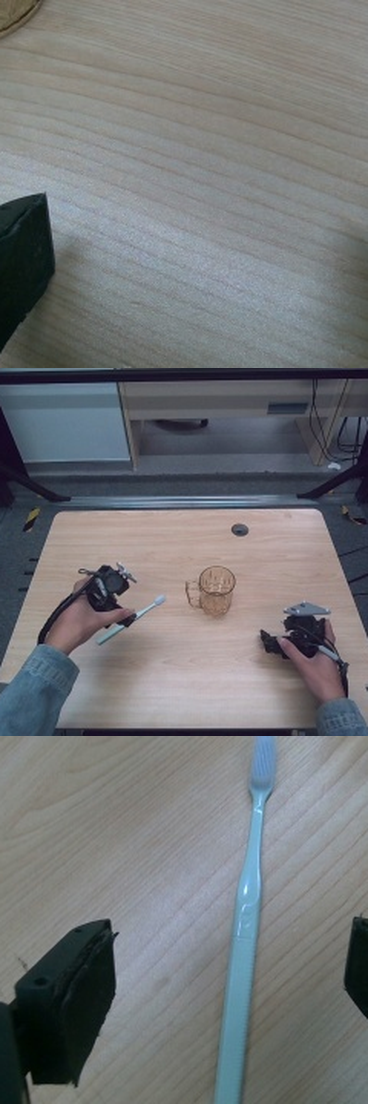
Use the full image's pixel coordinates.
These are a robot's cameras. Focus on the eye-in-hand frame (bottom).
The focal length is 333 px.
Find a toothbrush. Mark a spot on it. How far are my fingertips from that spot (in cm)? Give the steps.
Where the fingertips would meet: pixel (226, 939), depth: about 11.2 cm
Toothbrush: pixel (242, 943), depth: about 16.4 cm
Forward = object depth - fingertip depth = 16.4 - 11.2 = 5.2 cm
Right of the fingertips: about 1.3 cm
Down from the fingertips: about 0.5 cm
Total distance = sqrt(forward^2 + right^2 + down^2) = sqrt(5.2^2 + 1.3^2 + 0.5^2) = 5.4 cm
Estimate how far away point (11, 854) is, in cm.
19.0
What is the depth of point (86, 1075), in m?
0.176
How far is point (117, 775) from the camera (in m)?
0.184
